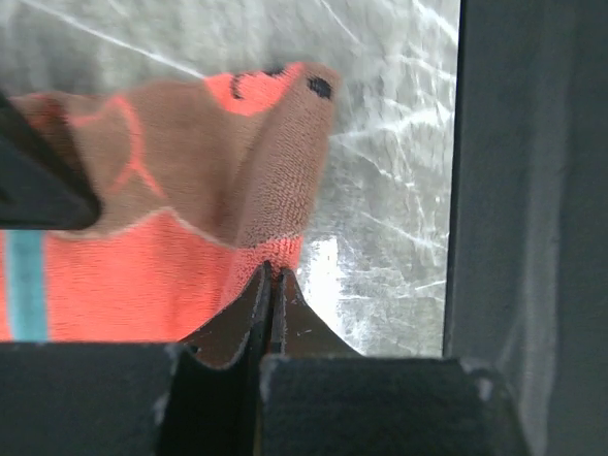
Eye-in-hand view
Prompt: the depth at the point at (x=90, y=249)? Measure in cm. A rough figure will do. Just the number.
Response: 18

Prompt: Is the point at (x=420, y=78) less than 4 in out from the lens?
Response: No

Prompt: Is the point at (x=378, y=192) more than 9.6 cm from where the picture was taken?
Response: Yes

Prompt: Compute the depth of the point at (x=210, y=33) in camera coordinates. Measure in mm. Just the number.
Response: 193

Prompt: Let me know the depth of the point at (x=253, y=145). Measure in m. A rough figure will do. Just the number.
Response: 0.18

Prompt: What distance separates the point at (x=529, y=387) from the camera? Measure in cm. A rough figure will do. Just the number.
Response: 23

